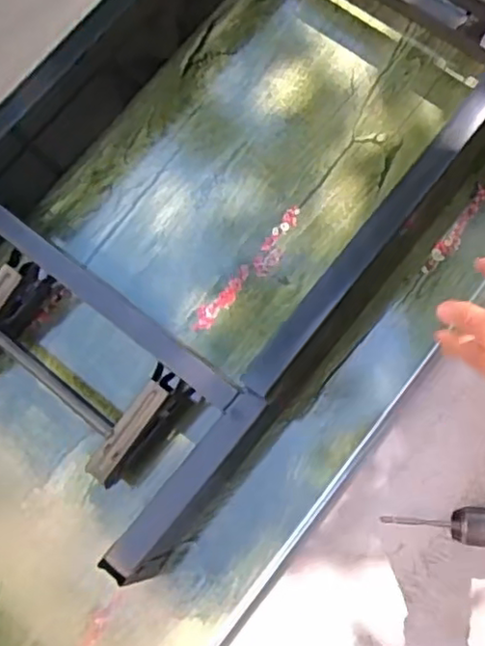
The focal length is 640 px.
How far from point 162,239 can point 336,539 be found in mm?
384

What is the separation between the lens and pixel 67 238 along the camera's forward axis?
2.627ft

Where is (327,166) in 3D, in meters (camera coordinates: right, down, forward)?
(0.101, -0.175, 0.728)

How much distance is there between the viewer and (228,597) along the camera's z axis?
62.7 cm

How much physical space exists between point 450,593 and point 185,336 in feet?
1.276

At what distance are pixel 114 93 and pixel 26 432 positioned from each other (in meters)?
0.396

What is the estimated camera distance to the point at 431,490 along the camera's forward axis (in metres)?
0.650

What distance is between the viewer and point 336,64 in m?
0.773

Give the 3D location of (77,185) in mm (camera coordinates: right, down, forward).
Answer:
(-177, -154, 802)

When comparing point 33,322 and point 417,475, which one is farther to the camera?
point 33,322

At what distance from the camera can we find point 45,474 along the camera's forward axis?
0.716m

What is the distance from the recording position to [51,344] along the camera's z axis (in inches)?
31.33

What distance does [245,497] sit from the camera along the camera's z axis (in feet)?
2.159

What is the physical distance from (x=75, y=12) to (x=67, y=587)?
0.717 m

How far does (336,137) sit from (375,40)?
0.448 ft

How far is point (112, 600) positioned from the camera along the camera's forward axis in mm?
662

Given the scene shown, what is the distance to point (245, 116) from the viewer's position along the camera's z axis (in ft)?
2.570

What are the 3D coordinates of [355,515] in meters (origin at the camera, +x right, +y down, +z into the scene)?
(0.123, 0.208, 0.665)

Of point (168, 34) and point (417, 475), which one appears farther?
point (168, 34)

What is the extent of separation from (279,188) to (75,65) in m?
0.245
